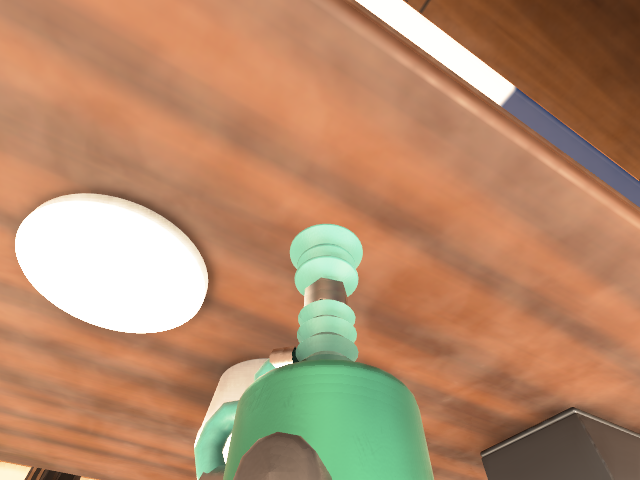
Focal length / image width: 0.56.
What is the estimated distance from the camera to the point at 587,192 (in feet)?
0.66

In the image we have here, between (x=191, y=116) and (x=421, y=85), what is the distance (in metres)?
0.11

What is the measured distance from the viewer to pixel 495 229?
8.59 inches

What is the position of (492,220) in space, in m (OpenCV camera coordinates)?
(0.101, -0.011, 0.214)

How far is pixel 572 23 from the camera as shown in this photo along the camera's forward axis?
825 mm

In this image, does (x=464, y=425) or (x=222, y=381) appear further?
(x=464, y=425)

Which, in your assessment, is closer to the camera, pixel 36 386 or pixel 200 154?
pixel 200 154

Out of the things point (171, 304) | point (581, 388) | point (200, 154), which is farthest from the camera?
point (581, 388)

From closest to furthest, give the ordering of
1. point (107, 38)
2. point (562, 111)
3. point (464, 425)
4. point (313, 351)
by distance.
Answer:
point (313, 351)
point (107, 38)
point (464, 425)
point (562, 111)

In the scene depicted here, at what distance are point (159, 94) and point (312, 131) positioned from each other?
74 millimetres

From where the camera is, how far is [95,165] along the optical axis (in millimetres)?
194

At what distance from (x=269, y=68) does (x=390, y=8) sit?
346 millimetres

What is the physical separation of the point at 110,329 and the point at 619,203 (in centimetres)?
34.0

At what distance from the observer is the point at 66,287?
9.50 inches

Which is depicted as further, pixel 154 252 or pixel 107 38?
pixel 154 252

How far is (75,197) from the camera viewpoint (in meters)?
0.20

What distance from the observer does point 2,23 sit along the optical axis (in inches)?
6.07

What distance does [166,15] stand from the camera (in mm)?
152

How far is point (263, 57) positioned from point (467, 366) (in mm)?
279

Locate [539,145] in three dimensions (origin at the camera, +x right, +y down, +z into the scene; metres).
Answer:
(0.113, -0.049, 0.188)

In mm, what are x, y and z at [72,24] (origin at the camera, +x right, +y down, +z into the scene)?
(-105, -91, 154)

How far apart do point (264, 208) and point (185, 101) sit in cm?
6.8

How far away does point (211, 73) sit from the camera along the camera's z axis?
0.543 ft
